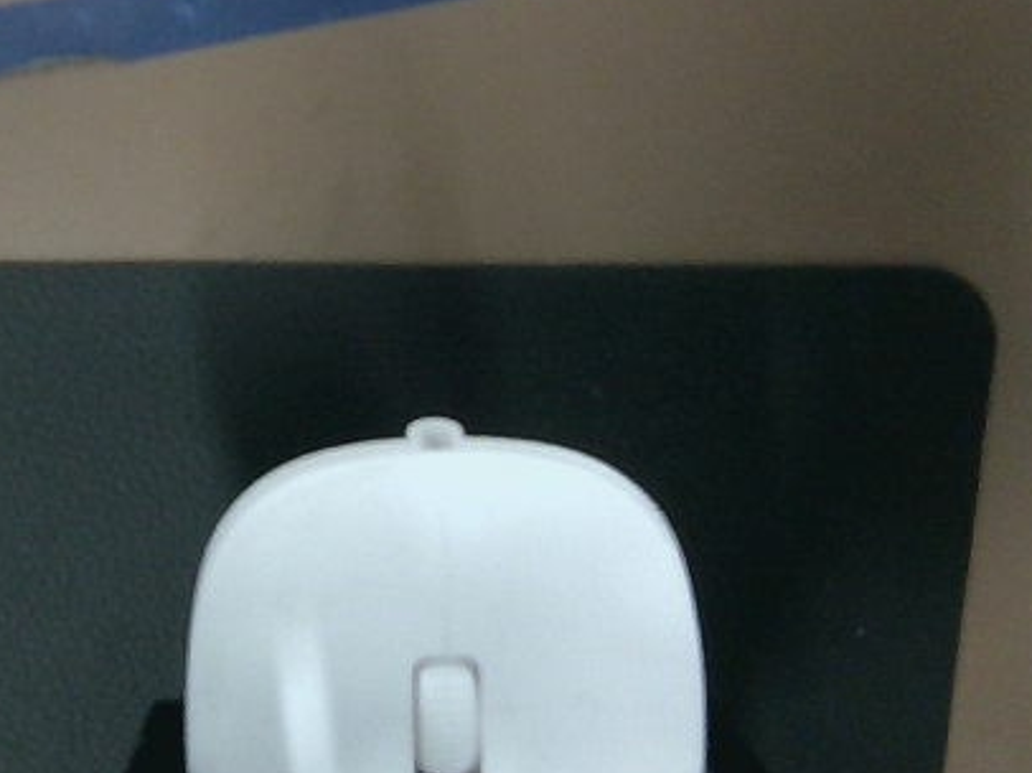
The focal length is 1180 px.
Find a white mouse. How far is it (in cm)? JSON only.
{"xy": [448, 675], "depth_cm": 12.7}
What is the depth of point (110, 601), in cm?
16.7
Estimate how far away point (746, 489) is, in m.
0.16
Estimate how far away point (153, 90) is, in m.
0.15
